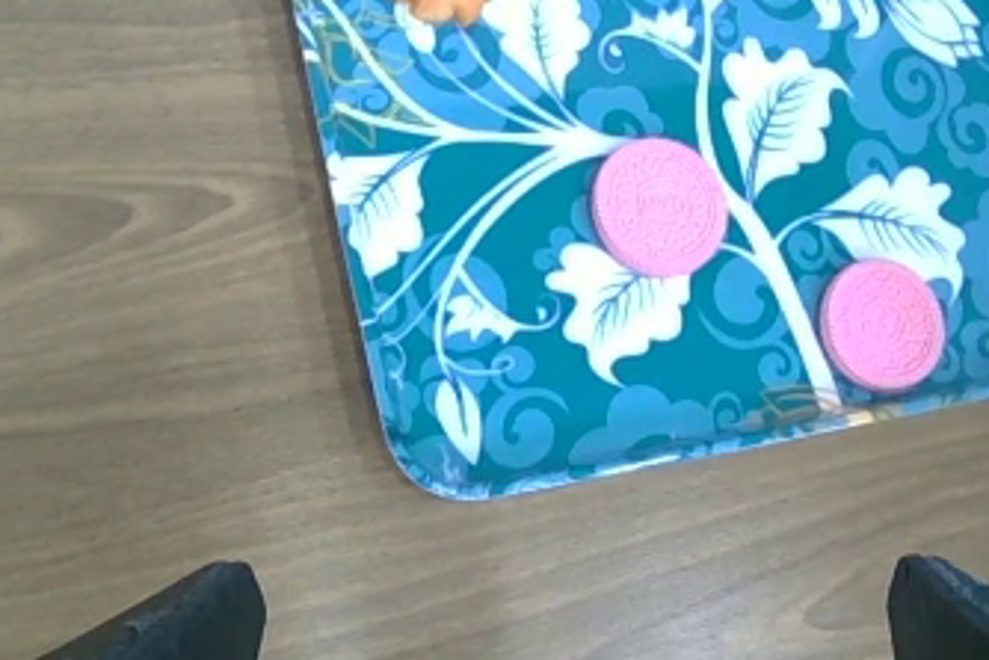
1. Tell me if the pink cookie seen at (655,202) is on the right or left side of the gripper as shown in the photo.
right
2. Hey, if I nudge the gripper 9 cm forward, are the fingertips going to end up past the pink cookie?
no
